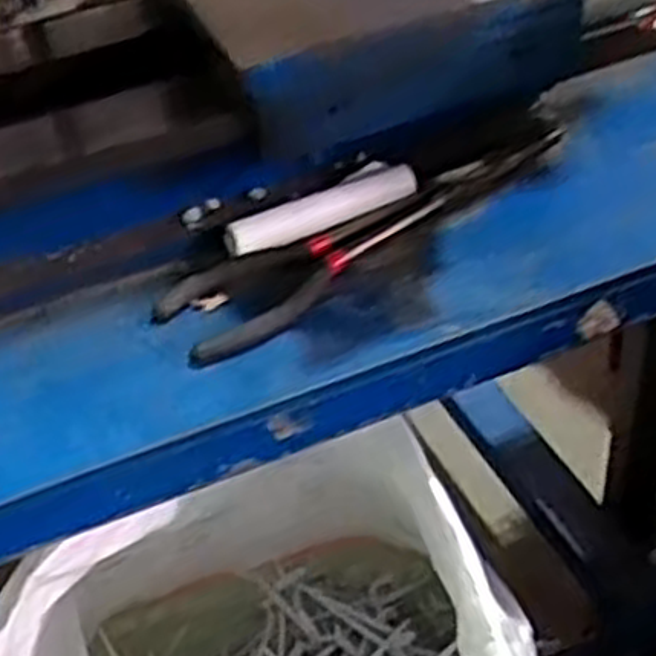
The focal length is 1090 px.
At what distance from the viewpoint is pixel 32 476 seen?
1.682 ft

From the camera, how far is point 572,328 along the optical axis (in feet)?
1.964

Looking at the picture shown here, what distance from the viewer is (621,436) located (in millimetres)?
993

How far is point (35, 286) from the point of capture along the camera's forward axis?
60.9 centimetres

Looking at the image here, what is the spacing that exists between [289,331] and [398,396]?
0.067 metres

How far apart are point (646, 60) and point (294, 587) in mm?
547

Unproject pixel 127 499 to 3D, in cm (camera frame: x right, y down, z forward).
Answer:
(-10.0, 8.6, 54.1)

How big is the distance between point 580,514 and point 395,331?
1.809 ft

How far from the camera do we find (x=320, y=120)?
60.0 centimetres

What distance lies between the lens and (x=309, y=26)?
59.3 centimetres

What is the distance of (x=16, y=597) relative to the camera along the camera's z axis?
23.95 inches

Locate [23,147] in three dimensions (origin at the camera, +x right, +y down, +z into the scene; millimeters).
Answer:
(-173, -103, 619)

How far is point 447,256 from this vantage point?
2.003ft

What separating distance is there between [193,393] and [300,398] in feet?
0.177

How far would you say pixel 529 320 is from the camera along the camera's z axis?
0.588 m

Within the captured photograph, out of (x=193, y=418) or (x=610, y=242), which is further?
(x=610, y=242)

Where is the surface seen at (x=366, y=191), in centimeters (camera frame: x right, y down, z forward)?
(2.2, -7.8, 63.0)

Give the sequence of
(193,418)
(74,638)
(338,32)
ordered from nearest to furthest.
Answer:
(193,418) → (338,32) → (74,638)

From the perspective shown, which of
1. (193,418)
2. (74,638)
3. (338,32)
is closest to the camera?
(193,418)

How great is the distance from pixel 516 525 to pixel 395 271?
707mm

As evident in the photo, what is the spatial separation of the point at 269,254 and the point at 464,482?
2.523 ft

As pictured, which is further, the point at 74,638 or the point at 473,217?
the point at 74,638
